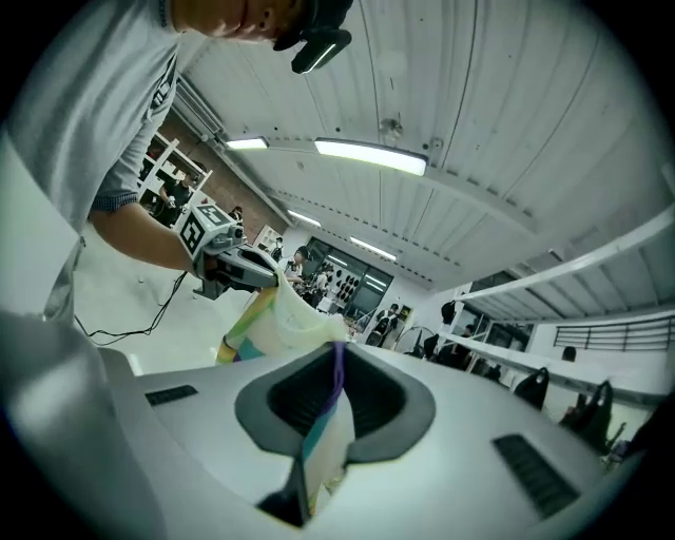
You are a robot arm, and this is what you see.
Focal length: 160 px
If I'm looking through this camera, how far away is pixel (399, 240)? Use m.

It's roughly 3.028m from the lens.

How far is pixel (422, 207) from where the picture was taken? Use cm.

Maybe 196.8cm.

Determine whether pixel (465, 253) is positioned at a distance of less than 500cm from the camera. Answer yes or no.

yes

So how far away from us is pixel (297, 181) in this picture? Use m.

That's 2.871m.

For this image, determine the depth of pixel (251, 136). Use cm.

208.6cm.

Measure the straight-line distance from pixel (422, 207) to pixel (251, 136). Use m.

Around 3.000m, point to point.

